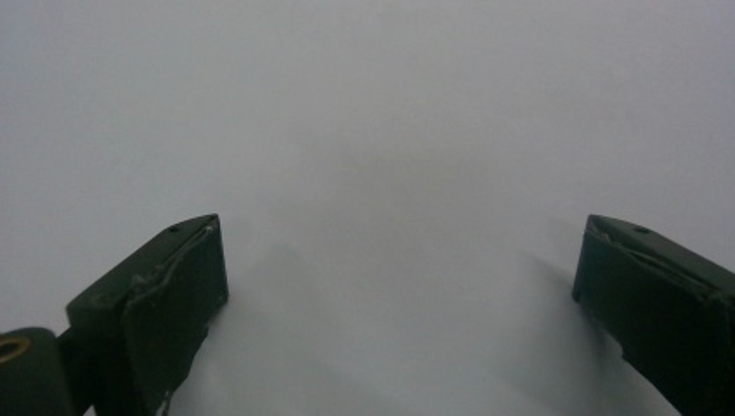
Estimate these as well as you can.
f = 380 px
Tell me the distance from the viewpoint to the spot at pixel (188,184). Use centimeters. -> That's 12.1 centimeters.
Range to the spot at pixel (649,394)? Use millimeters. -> The spot at pixel (649,394) sits about 86 millimeters away.
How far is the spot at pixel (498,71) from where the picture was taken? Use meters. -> The camera is 0.156 meters from the spot at pixel (498,71).
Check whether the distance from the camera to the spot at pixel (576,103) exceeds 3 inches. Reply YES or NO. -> YES
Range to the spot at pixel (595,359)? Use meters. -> Maybe 0.091 meters.
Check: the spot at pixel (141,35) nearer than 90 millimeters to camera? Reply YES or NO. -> NO
